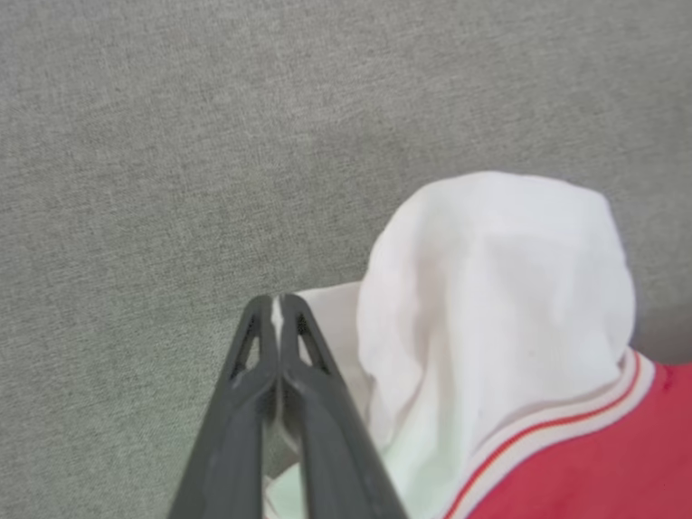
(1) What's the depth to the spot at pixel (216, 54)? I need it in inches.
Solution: 6.6 inches
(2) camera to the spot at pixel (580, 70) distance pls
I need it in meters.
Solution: 0.202 meters
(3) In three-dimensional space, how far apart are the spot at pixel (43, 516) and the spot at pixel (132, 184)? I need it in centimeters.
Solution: 12.5 centimeters
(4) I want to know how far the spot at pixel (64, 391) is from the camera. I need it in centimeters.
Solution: 14.3 centimeters
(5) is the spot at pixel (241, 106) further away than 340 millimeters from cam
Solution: No
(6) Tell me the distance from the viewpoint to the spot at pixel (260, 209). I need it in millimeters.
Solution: 164 millimeters
